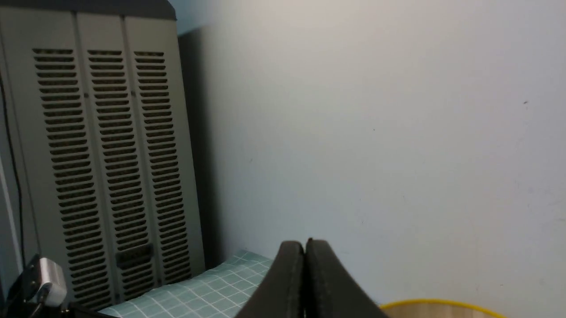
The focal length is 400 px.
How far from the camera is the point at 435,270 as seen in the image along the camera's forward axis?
0.688 metres

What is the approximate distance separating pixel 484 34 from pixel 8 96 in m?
0.803

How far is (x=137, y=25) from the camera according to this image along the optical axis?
90.7cm

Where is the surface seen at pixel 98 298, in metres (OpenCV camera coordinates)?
(-0.389, 0.296, 0.859)

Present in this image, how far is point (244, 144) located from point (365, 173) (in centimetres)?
35.9

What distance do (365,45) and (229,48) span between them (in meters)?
0.395

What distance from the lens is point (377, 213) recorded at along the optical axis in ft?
2.468

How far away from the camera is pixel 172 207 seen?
0.973 m

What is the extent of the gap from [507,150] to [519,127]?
36 millimetres

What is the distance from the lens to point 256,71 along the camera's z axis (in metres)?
0.927

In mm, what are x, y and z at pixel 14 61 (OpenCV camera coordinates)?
(-486, -178, 747)

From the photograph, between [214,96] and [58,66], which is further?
[214,96]

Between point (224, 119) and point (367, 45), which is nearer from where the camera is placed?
point (367, 45)

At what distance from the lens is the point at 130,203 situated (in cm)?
90.1

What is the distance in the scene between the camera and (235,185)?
41.69 inches

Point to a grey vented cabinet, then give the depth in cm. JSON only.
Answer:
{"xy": [101, 168], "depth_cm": 85.8}

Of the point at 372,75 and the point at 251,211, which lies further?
the point at 251,211

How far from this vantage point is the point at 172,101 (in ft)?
3.182
